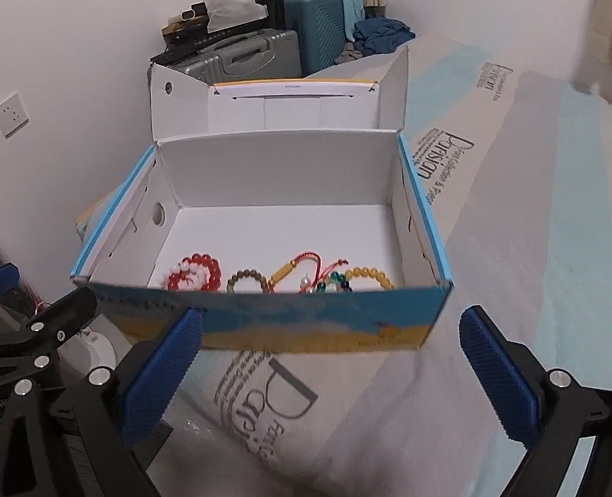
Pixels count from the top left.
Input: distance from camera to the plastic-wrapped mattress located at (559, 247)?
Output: About 0.365 meters.
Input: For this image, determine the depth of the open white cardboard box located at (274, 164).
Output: About 0.418 meters.
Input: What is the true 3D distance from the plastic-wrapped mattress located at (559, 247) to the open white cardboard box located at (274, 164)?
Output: About 0.437 meters.
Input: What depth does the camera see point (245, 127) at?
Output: About 0.601 meters.
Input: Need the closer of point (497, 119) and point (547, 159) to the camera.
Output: Point (547, 159).
